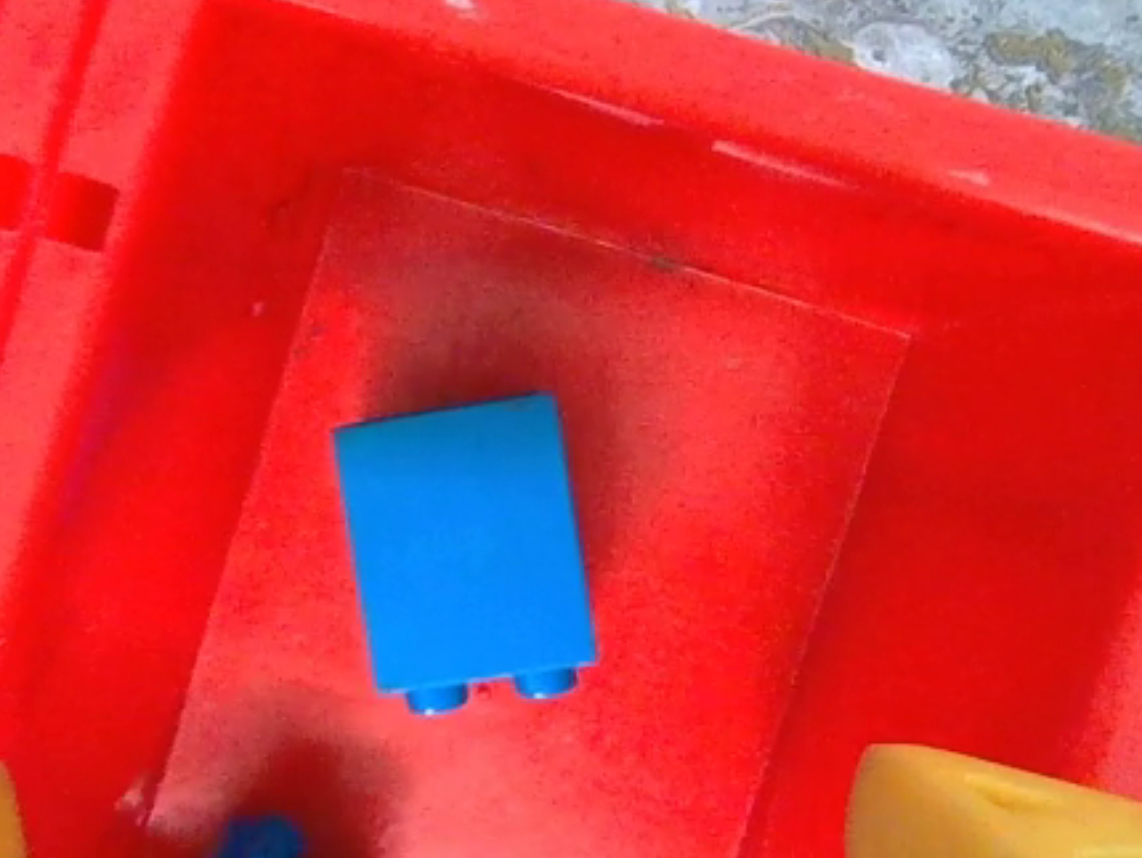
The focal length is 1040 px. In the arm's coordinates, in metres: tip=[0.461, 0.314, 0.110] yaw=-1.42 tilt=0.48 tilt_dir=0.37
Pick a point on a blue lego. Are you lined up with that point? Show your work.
Blue lego: at (468, 569)
Spot straight below the gripper: (475, 677)
Error right in the image ≈ 0.000 m
Error up in the image ≈ 0.014 m
Image right, in the arm's axes = (cos(yaw), sin(yaw)) = (cos(-1.42), sin(-1.42)) = (0.150, -0.989)
Image up, in the arm's axes = (-sin(yaw), cos(yaw)) = (0.989, 0.150)
Move = error right * image right + error up * image up = 0.000 * (0.150, -0.989) + 0.014 * (0.989, 0.150) = (0.014, 0.002) m
New position = tip + move = (0.461, 0.314) + (0.014, 0.002) = (0.475, 0.316) m
Length of the move = sqrt(0.014^2 + 0.002^2) = 0.014 m
Lined up (within 0.02 m)? 0.014 < 0.02, so yes
